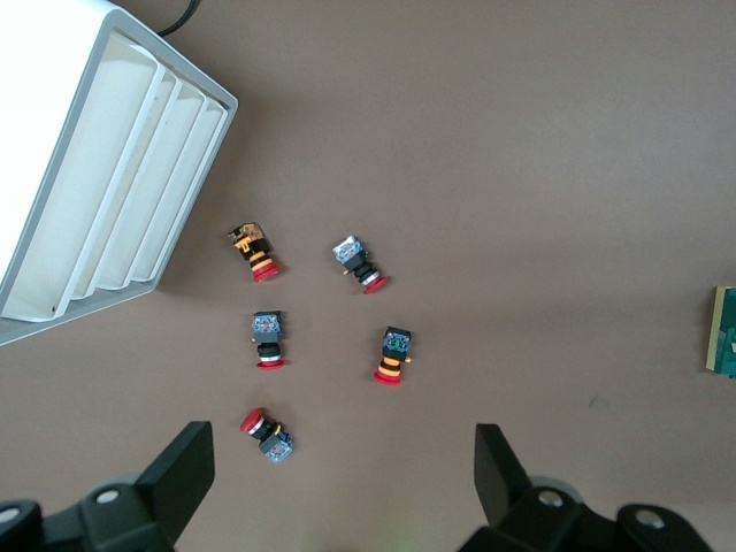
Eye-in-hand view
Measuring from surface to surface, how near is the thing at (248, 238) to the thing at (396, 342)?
0.17 metres.
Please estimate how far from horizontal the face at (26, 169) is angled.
1 degree.
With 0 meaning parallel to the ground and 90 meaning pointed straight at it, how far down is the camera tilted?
82 degrees.
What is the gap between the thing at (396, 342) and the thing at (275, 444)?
0.16 metres.
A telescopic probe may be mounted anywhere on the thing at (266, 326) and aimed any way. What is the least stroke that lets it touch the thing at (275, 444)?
0.06 metres.
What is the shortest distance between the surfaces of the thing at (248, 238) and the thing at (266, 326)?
0.04 metres.
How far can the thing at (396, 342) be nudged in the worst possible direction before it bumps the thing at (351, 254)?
0.06 metres.
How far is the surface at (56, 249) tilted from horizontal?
86 degrees.
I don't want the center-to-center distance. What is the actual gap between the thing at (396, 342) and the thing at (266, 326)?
0.13 metres.
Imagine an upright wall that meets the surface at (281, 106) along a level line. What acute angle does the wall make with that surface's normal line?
0 degrees.
